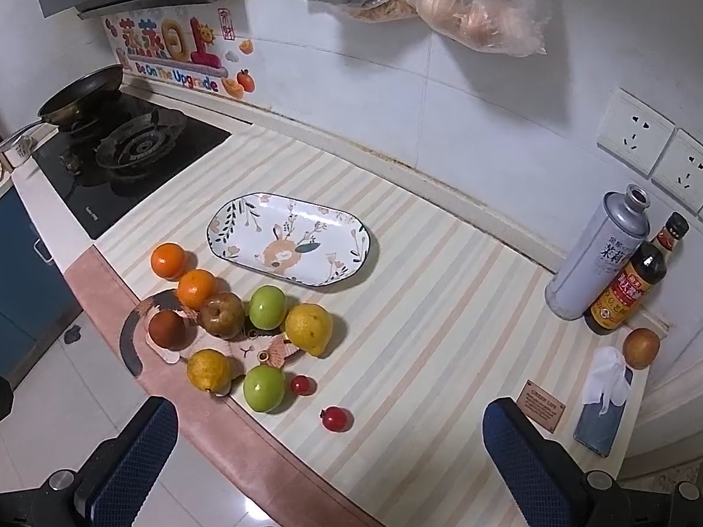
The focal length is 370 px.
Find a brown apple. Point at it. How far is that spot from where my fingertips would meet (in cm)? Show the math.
Where the fingertips would meet: at (331, 396), depth ≈ 12.9 cm
Brown apple: at (222, 312), depth ≈ 49.4 cm
Forward = object depth - fingertip depth = 49.4 - 12.9 = 36.5 cm
Right of the fingertips ≈ -14.5 cm
Down from the fingertips ≈ -1.1 cm
Distance = √(forward² + right² + down²) = √(36.5² + (-14.5)² + (-1.1)²) = 39.3 cm
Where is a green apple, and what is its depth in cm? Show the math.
Position in the image: (266, 307)
Edges: (267, 284), (267, 330)
Size in pixels = 330 - 284 = 46 px
True size ≈ 6.3 cm
Distance = focal length × true size / size in pixels = 370 × 6.3 / 46 = 50.7 cm
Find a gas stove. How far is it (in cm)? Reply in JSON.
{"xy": [105, 163], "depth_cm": 74.8}
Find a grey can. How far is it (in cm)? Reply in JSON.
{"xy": [618, 228], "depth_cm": 35.2}
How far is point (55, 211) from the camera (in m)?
0.735
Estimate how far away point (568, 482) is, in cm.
6.8
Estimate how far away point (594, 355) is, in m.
0.444
